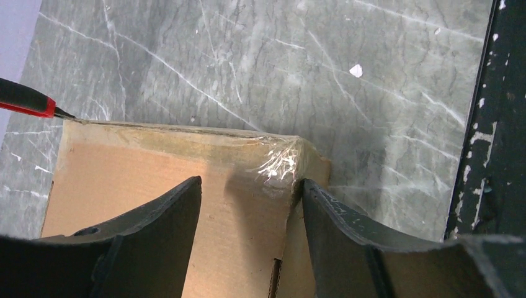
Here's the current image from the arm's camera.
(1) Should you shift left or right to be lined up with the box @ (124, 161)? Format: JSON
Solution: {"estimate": "left"}
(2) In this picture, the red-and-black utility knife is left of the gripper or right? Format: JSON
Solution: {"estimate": "left"}
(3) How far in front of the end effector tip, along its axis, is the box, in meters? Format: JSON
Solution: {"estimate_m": 0.045}
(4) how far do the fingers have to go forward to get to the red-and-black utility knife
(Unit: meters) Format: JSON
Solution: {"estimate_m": 0.071}
